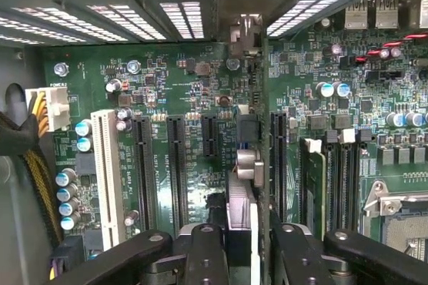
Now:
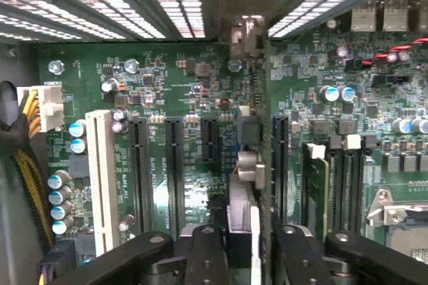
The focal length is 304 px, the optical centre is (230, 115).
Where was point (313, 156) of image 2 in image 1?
[311, 150]
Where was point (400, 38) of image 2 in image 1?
[392, 35]
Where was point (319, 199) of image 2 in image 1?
[317, 192]
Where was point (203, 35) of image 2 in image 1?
[202, 36]
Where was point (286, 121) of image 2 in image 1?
[284, 117]
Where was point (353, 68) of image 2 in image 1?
[347, 64]
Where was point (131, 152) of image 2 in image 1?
[135, 149]
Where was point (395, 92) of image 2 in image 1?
[388, 87]
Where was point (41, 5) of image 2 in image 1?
[53, 12]
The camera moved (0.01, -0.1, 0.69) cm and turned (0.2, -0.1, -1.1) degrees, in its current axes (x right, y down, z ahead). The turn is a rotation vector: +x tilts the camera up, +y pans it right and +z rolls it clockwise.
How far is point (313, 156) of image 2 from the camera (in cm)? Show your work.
Same point in image 1: (311, 150)
Lens distortion: small
With the camera's turn undone = (311, 150) rotated by (-0.2, 0.1, 1.1) degrees = (311, 153)
Shift in y = 153 - 156 = -3 px, too small to triangulate
Depth ≈ 16.6 cm
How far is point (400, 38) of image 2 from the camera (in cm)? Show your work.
Same point in image 1: (392, 35)
Lens distortion: small
With the camera's turn undone = (392, 35) rotated by (-0.2, 0.1, 1.1) degrees = (394, 39)
Shift in x = 394 - 400 = -6 px, too small to triangulate
Depth ≈ 17.9 cm
